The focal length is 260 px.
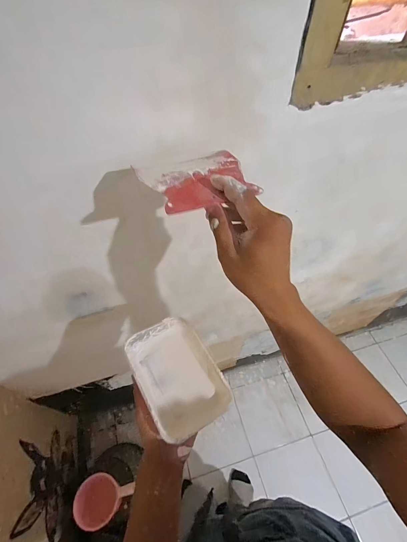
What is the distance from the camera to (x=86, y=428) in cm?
113.9

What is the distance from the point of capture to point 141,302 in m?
0.626

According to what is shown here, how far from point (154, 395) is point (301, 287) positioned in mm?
521

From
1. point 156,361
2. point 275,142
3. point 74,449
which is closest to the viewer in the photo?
point 275,142

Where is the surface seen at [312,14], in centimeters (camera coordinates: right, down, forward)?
(12.0, -28.3, 28.8)

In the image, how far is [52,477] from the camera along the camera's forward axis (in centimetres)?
87.0

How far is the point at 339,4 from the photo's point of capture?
29.1 centimetres

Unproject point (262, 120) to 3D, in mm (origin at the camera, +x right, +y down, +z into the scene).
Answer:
(80, -206, 357)

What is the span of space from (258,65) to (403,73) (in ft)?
0.741

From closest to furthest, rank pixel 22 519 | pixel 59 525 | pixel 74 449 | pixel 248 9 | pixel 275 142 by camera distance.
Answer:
pixel 248 9
pixel 275 142
pixel 22 519
pixel 59 525
pixel 74 449

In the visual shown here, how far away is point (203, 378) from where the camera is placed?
17.01 inches

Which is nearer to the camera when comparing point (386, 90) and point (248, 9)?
point (248, 9)

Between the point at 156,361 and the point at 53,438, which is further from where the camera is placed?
the point at 53,438

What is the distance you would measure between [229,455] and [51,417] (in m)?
0.755

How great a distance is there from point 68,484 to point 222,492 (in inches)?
22.60

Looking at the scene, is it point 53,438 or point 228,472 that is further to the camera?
point 228,472

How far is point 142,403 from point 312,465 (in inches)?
44.90

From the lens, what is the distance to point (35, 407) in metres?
0.866

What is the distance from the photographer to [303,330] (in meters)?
0.277

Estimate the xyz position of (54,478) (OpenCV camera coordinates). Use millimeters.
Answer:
(-500, 697, 878)

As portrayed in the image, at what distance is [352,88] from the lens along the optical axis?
1.206 ft

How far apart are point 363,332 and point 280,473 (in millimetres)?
853

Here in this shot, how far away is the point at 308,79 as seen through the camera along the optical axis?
0.343 metres
